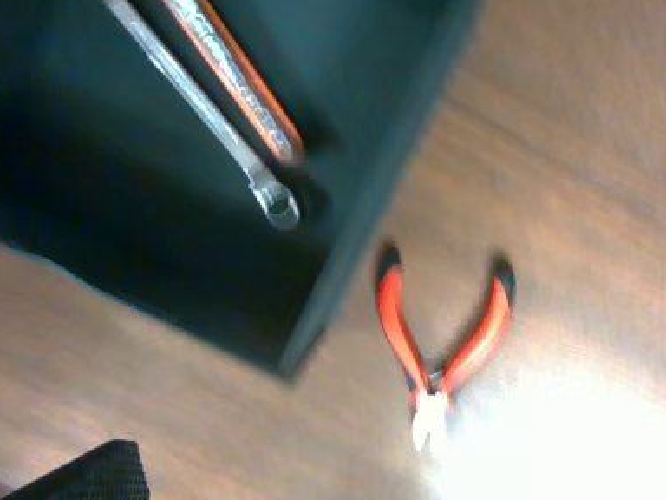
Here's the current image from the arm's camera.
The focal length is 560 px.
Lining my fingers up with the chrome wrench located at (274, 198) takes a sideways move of 8 cm left.
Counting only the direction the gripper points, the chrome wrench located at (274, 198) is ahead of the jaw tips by 21 cm.
